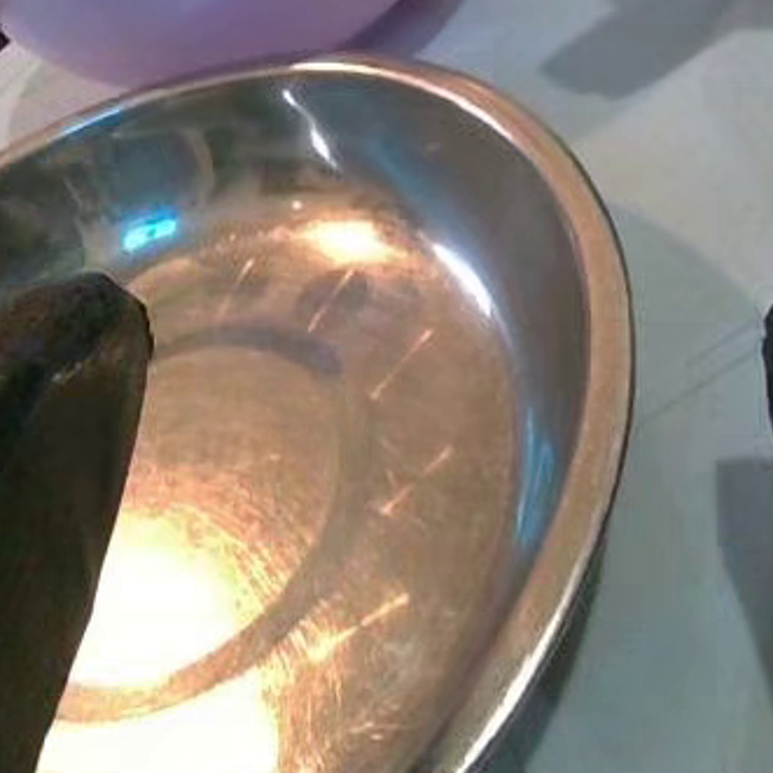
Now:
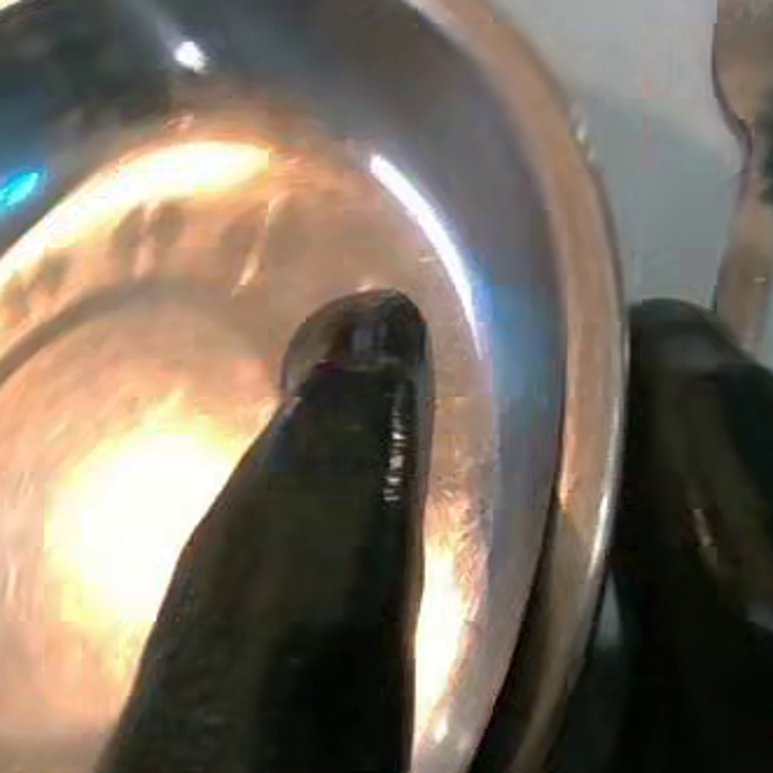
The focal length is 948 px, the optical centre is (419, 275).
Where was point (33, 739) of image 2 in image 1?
out of view
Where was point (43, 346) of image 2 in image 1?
out of view
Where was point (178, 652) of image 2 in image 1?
on the gripper
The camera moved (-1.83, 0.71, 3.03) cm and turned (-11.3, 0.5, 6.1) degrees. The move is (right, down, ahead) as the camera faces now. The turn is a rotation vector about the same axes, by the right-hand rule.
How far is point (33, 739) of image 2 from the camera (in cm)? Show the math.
Match in image 1: out of view, so can't triangulate
Depth ≈ 12.6 cm
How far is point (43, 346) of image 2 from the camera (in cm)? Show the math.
Match in image 1: out of view, so can't triangulate
Depth ≈ 16.4 cm
